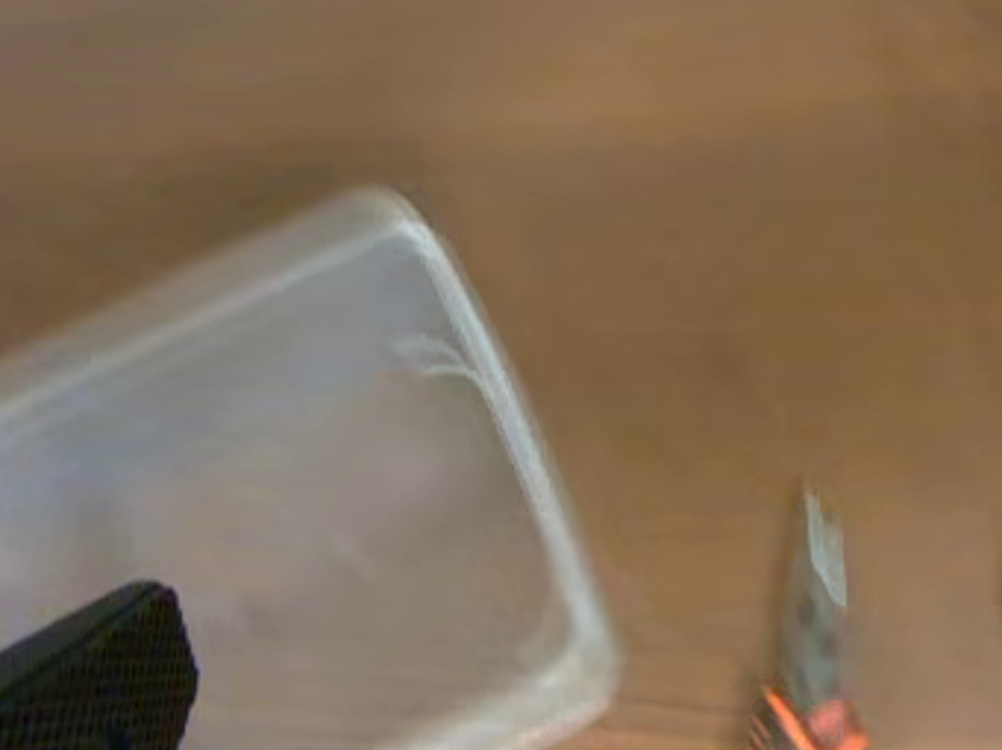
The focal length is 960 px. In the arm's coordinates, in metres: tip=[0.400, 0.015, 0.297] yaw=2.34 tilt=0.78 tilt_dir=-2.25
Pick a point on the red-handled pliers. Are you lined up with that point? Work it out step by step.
Red-handled pliers: at (809, 733)
Where the gripper would land if it went straight down: (735, 632)
Offset right in the picture ~ 0.027 m
Offset up in the picture ~ -0.036 m
Picture right, in the arm's axes = (cos(yaw), sin(yaw)) = (cos(2.34), sin(2.34)) = (-0.696, 0.718)
Picture up, in the arm's axes = (-sin(yaw), cos(yaw)) = (-0.718, -0.696)
Move = offset right * picture right + offset up * picture up = 0.027 * (-0.696, 0.718) + (-0.036) * (-0.718, -0.696) = (0.007, 0.044) m
Target = tip + move = (0.400, 0.015) + (0.007, 0.044) = (0.407, 0.059) m
Distance to move = sqrt(0.007**2 + 0.044**2) = 0.045 m
Lined up (within 0.02 m)? 0.045 >= 0.02, so no
